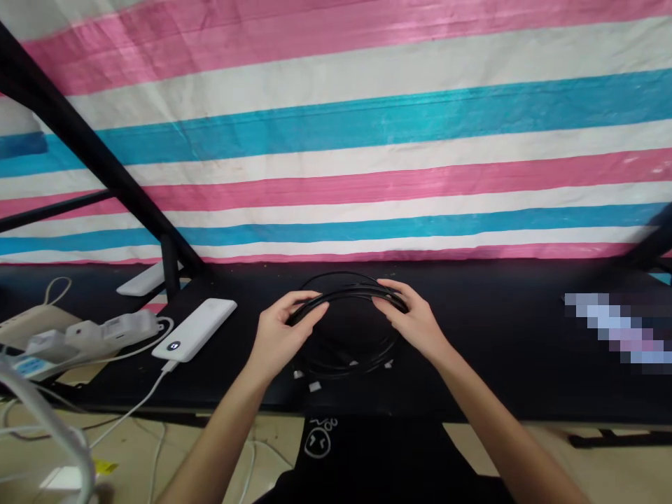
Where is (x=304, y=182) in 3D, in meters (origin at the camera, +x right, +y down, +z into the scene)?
(-0.059, -0.175, 0.419)

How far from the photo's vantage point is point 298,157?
1.252ft

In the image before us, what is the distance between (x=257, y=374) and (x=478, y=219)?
0.524m

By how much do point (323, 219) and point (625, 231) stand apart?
0.696 metres

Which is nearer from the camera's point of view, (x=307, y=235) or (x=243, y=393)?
(x=243, y=393)

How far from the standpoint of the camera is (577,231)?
1.609ft

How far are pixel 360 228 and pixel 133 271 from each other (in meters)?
0.705

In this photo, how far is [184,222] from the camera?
52.8 centimetres

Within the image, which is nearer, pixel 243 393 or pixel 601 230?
pixel 243 393

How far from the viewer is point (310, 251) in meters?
0.590

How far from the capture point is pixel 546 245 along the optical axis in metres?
0.527

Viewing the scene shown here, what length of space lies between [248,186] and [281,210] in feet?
0.279

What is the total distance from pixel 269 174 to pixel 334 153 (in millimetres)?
132

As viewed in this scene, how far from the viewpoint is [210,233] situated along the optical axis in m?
0.548

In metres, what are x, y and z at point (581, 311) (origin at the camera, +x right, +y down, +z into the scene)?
(0.480, 0.152, 0.406)

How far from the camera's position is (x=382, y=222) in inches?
18.82

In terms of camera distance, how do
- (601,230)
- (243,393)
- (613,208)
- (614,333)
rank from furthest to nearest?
(601,230) > (613,208) > (614,333) > (243,393)

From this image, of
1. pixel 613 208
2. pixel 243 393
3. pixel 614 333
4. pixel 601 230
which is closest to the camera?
pixel 243 393

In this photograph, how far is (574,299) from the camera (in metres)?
0.411

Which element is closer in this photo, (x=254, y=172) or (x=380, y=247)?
(x=254, y=172)

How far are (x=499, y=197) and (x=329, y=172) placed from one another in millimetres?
336

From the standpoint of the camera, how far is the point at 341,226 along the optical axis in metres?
0.488

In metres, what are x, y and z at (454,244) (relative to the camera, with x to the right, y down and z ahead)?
(0.294, -0.025, 0.525)
